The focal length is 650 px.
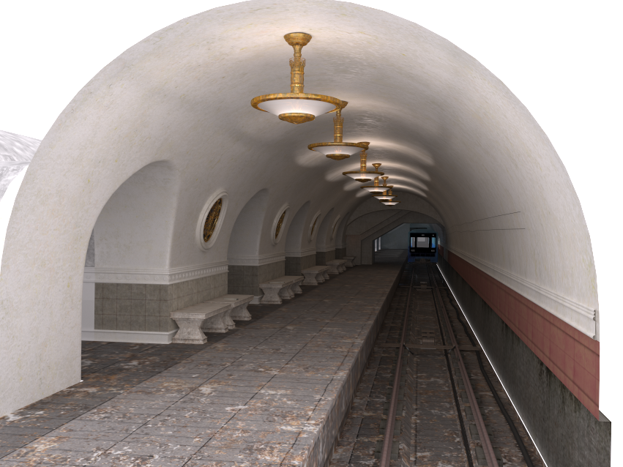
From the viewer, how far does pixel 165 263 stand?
10694 millimetres

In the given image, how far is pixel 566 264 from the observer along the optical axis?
6563 mm

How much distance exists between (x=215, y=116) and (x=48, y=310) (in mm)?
3569

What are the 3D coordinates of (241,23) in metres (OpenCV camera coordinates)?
(-0.71, -2.11, 6.53)

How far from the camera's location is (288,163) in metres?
14.9

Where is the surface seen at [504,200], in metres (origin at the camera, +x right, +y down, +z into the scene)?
(2.90, -0.50, 9.70)

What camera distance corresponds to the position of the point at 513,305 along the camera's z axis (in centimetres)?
1050

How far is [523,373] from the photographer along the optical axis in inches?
397

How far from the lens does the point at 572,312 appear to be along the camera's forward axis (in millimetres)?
6421

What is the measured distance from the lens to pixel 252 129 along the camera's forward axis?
1091 centimetres

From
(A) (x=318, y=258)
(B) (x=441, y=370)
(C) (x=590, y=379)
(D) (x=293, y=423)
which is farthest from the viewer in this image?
(A) (x=318, y=258)

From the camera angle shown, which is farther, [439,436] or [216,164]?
[216,164]

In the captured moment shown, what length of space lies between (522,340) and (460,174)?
421cm

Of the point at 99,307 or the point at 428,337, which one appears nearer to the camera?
the point at 99,307

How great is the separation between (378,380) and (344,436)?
11.8 ft

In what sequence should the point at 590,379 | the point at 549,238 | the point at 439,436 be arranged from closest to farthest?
the point at 590,379
the point at 549,238
the point at 439,436

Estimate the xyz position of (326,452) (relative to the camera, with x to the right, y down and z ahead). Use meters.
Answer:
(0.15, 2.26, 6.70)

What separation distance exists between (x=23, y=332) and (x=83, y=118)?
2.31 m

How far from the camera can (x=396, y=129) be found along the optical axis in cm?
1267

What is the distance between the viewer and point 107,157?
25.1 feet

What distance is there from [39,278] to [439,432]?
20.2 ft

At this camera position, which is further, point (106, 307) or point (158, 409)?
point (106, 307)

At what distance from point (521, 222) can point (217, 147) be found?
15.9ft
